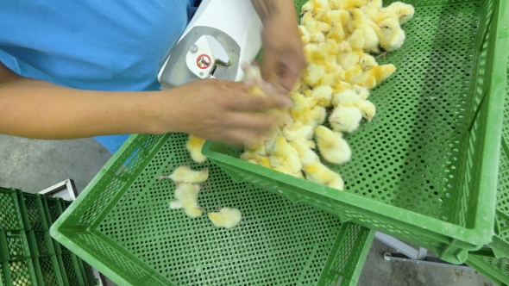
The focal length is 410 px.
the fluffy yellow chick @ (x=187, y=175) depth value: 30 in
the spot at (x=147, y=228) camera range: 29 in
the spot at (x=436, y=80) range from camera: 30 in
the spot at (x=325, y=245) depth from viewpoint: 28 in
depth to the spot at (x=362, y=234): 27 in
